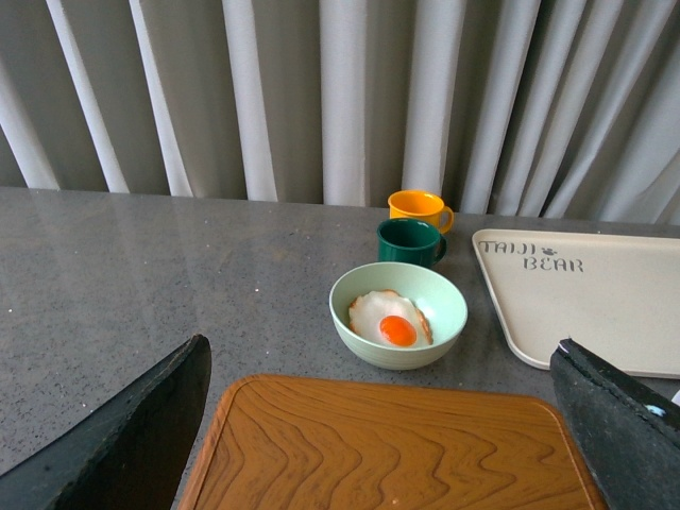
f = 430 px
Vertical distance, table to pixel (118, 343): 0.0 centimeters
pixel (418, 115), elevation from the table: 15.5 centimeters
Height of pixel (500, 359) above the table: 0.0 centimeters
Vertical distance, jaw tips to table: 23.6 centimeters
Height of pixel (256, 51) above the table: 23.9 centimeters
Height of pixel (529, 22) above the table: 27.8 centimeters
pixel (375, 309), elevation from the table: 2.8 centimeters
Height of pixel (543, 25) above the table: 27.5 centimeters
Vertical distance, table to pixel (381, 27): 26.8 centimeters
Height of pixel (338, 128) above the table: 13.4 centimeters
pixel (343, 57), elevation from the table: 23.3 centimeters
